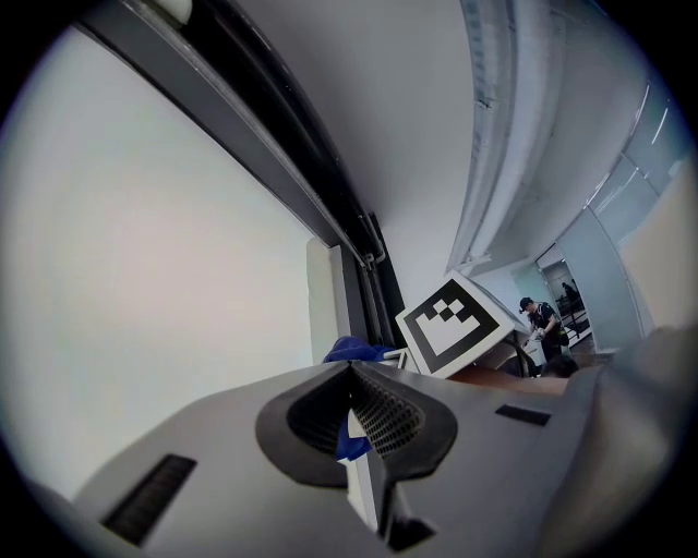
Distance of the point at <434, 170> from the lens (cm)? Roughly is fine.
28 centimeters

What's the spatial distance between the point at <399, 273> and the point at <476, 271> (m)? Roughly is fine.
3.71 meters

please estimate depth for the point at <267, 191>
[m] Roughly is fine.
0.20 meters

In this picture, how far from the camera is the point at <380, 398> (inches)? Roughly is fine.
3 inches

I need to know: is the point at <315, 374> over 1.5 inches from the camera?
yes

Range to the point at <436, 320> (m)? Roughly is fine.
0.11 meters

